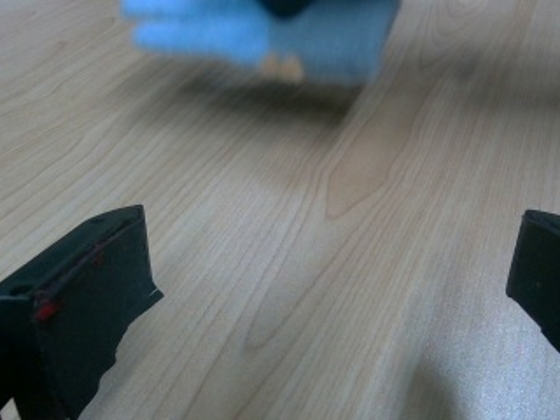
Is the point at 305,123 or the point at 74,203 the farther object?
the point at 305,123

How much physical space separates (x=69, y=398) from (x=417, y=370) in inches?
3.59

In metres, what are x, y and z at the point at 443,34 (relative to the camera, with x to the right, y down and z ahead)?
(0.110, -0.118, 0.250)

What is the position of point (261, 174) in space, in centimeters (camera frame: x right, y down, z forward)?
(-0.8, -1.6, 16.9)

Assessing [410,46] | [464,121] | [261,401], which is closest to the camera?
[261,401]

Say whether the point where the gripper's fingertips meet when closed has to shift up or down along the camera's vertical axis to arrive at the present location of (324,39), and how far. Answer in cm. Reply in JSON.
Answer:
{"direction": "up", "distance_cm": 7.6}

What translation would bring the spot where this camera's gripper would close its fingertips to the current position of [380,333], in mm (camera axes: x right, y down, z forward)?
(18, 32, 6)

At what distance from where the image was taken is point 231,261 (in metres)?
0.14

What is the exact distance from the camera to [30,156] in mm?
184

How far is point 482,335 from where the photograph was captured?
11.7 cm

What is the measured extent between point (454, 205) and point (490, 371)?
6.6 cm

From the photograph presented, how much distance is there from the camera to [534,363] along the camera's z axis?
11.1cm

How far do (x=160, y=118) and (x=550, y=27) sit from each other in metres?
0.27

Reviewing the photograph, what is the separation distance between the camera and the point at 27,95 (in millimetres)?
220

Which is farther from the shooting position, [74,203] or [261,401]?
[74,203]

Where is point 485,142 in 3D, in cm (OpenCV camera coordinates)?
(9.8, -3.2, 17.7)

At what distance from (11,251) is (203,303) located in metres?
0.08

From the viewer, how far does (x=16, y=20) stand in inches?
11.37

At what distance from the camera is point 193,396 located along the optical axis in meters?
0.11

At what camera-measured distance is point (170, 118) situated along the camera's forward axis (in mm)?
199

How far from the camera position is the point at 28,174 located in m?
0.18

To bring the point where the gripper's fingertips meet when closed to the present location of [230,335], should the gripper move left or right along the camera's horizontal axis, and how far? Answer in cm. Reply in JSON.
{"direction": "left", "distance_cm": 3.0}

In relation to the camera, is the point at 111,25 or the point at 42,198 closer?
the point at 42,198

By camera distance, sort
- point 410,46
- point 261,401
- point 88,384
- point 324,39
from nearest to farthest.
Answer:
point 88,384 → point 261,401 → point 324,39 → point 410,46

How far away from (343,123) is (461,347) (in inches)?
4.61

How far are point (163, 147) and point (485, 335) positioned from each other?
0.507 ft

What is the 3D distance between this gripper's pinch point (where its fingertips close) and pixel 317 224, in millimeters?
36
